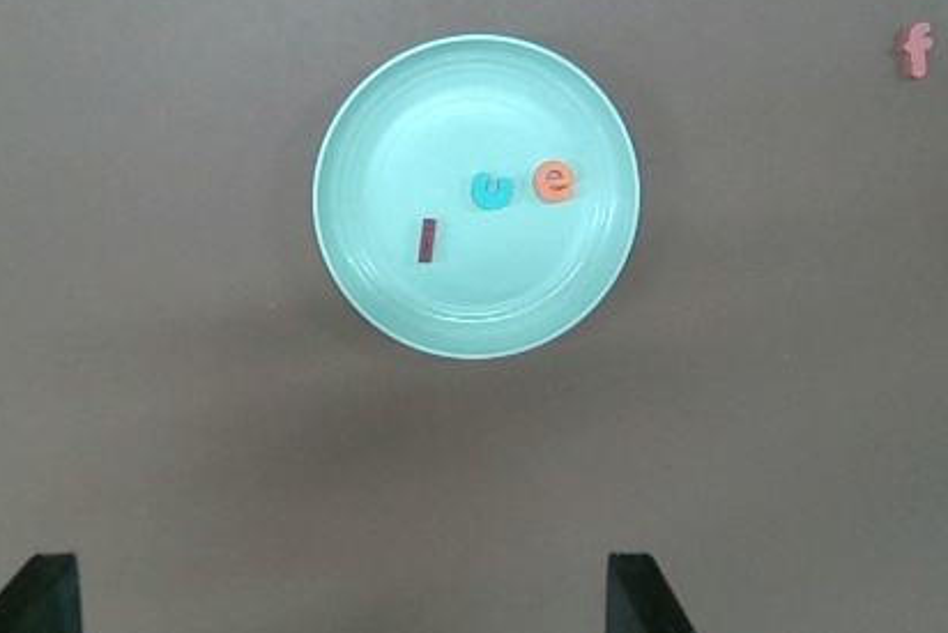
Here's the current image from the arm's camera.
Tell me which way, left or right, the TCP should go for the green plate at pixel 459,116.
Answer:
Confirmed: right.
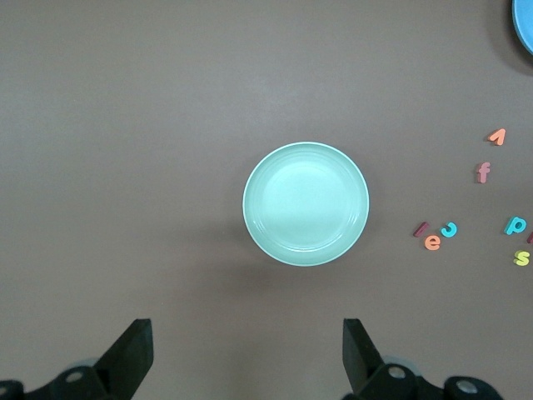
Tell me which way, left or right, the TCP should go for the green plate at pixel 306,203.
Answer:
Confirmed: right.
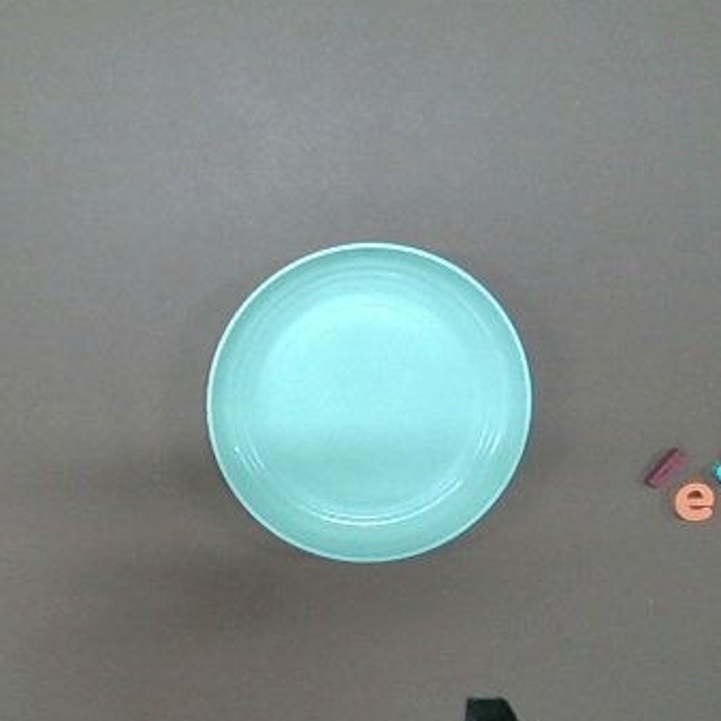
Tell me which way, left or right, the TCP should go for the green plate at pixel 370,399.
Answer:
Confirmed: right.
